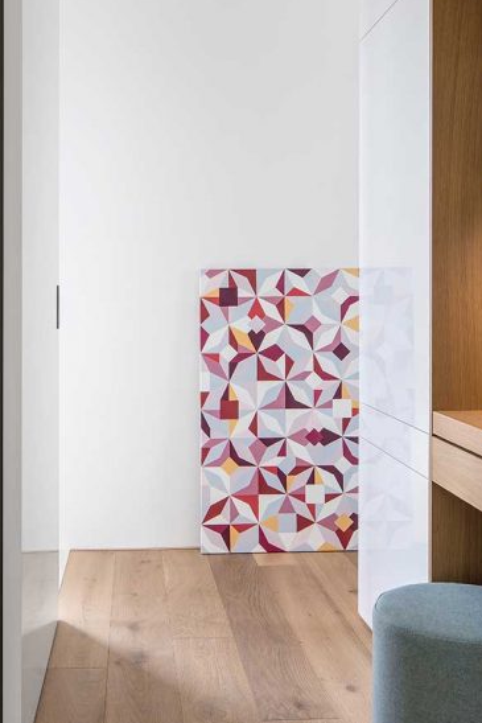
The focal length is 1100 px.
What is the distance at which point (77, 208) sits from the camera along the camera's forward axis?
494cm

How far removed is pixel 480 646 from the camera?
7.68 feet

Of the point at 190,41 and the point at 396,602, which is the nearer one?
the point at 396,602

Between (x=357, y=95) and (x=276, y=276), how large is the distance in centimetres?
96

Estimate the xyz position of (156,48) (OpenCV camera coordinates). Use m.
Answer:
(-0.39, -1.44, 4.93)

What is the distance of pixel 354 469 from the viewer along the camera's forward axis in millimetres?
4995

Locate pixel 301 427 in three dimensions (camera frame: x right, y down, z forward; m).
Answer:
(0.27, 0.29, 4.98)

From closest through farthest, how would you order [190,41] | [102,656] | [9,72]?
[9,72], [102,656], [190,41]

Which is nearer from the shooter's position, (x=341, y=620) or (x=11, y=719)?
(x=11, y=719)

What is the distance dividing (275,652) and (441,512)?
2.75 ft

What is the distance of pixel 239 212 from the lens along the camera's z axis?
5025mm

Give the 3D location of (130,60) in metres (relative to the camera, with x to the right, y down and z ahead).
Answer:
(-0.51, -1.38, 4.92)

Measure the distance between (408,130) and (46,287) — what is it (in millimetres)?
1163

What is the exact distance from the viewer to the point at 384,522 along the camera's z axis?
11.4 feet

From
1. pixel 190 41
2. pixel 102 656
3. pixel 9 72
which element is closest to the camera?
pixel 9 72

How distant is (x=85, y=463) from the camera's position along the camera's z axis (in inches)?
197

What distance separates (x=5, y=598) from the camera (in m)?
2.51

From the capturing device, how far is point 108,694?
10.3 ft

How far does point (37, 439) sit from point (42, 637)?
1.92ft

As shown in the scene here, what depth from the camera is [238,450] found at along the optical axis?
4984 mm

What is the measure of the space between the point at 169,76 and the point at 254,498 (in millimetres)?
1947

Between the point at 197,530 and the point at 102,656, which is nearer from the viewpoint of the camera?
the point at 102,656

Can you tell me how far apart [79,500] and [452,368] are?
98.5 inches
